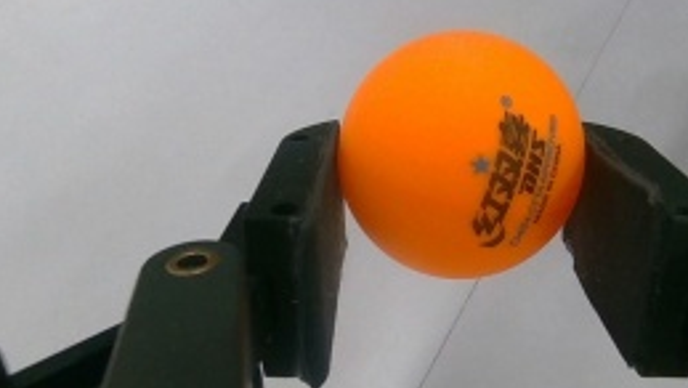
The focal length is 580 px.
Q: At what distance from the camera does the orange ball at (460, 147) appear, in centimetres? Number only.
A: 7.1
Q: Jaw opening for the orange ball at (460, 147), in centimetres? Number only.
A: 3.4
